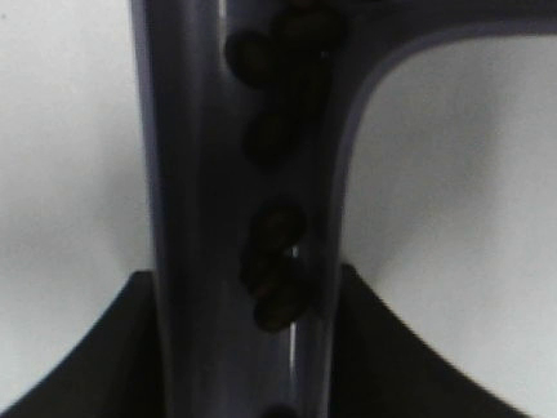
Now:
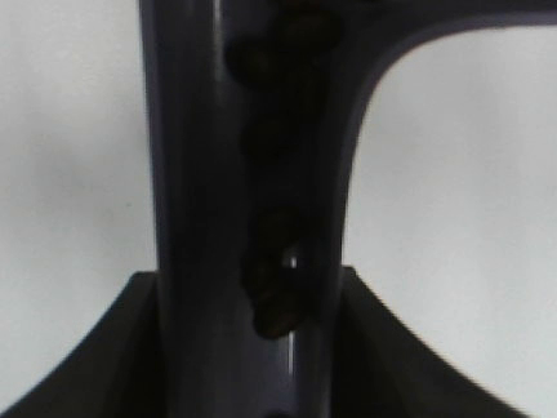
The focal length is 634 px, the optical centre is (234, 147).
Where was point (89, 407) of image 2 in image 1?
on the gripper
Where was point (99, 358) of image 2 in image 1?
on the gripper
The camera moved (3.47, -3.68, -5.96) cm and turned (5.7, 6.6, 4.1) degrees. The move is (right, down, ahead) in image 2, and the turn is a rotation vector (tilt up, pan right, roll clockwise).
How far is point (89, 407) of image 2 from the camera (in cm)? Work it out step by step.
Same point in image 1: it moves with the camera, so can't triangulate
Depth ≈ 7.5 cm
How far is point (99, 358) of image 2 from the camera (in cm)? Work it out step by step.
Same point in image 1: it moves with the camera, so can't triangulate
Depth ≈ 8.7 cm
